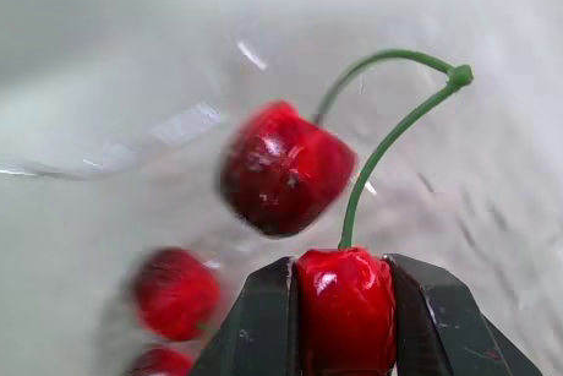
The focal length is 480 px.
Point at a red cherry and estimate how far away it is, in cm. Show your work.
Location: (287, 169)
Edges: (247, 220), (316, 126)
Apparent span = sqrt((316 - 247)**2 + (220 - 126)**2) = 117 px
Real span ~ 2.7 cm
Distance from the camera = focal length * real span / apparent span = 480 * 2.7 / 117 = 11.1 cm
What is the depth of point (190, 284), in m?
0.170
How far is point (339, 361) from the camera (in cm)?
8.6
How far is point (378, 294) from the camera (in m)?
0.086
